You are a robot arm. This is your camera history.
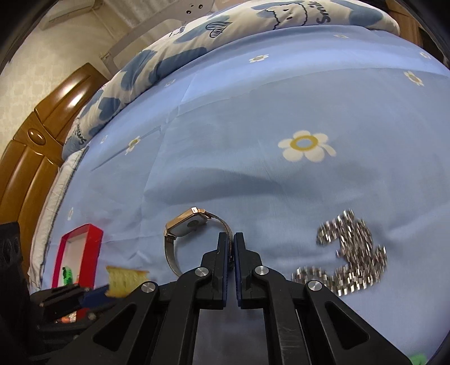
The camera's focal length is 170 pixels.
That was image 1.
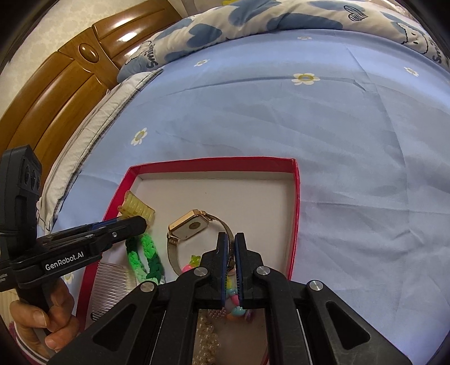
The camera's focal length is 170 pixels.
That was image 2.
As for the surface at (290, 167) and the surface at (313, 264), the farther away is the surface at (290, 167).
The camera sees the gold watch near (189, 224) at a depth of 14.2 cm.
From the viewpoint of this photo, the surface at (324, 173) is 14.0 cm away.
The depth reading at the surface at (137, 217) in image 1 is 19.4 cm.
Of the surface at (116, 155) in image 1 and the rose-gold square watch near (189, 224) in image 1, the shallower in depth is the rose-gold square watch near (189, 224) in image 1.
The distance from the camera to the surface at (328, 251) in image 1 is 9.8 cm.
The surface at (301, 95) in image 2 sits 19.9 cm from the camera.
